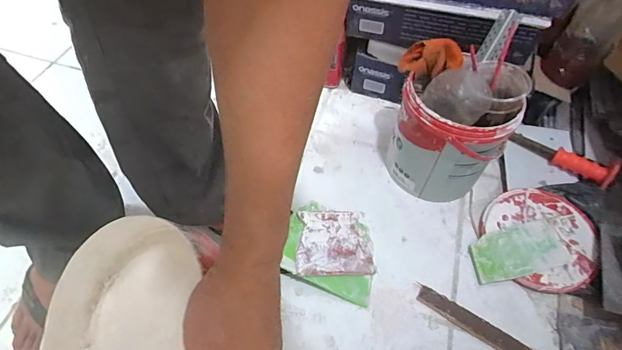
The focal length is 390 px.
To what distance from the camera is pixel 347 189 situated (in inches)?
27.78

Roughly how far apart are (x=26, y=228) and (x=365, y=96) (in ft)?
2.105

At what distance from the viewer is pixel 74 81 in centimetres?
87.3

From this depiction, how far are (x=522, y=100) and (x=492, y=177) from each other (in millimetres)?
212

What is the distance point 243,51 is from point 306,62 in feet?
0.120

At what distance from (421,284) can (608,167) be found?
0.426 metres

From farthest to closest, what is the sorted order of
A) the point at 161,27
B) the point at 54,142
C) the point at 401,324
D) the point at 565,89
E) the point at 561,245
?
1. the point at 565,89
2. the point at 561,245
3. the point at 401,324
4. the point at 54,142
5. the point at 161,27

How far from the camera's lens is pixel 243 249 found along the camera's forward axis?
0.878 feet

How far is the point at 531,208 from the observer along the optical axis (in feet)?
2.221

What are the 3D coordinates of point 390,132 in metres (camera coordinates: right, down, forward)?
(0.157, -0.084, 0.773)

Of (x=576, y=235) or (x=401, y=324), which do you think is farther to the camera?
(x=576, y=235)

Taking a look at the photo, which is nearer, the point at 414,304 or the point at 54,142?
the point at 54,142

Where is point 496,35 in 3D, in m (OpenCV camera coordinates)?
(0.294, -0.221, 0.620)

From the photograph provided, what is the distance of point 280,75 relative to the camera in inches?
8.81

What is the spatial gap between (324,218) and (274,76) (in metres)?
0.430

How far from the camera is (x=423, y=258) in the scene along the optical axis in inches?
24.93

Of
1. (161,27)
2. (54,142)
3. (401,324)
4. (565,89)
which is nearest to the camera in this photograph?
(161,27)

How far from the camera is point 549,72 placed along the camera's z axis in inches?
30.10

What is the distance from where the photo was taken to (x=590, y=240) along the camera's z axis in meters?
0.640

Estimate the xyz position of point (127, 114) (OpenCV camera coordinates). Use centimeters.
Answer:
(-21.7, -7.2, 46.2)

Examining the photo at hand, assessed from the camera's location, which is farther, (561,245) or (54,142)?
(561,245)

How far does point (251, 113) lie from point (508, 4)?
0.574 meters

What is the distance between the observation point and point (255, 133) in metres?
0.243
